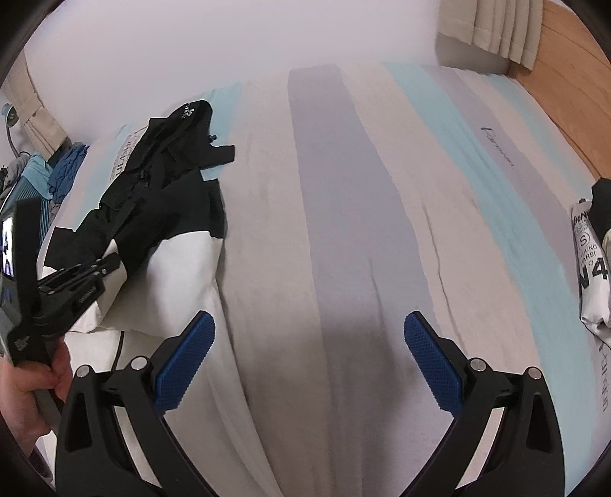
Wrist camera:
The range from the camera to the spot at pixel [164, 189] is 12.0 inches.
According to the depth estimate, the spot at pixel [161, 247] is 10.4 inches from the camera.
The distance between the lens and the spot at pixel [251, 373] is 8.5 inches.
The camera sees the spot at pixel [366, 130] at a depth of 16.4 inches.
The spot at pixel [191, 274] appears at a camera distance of 10.1 inches.
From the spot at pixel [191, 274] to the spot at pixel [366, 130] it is 15.8 inches.
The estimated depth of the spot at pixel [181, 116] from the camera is 18.7 inches.
